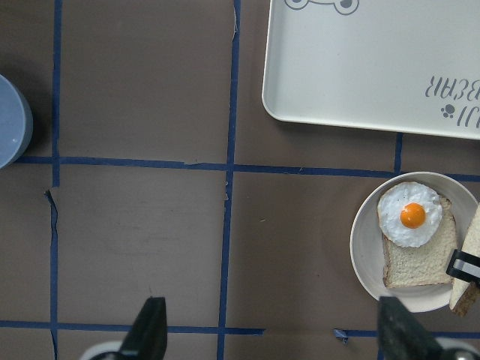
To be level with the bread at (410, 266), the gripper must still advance 325 mm.
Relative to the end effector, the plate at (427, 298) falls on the right.
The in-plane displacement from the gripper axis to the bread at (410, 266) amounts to 228 mm right and 99 mm down.
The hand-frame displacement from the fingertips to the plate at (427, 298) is 257 mm right, 148 mm down and 328 mm forward.
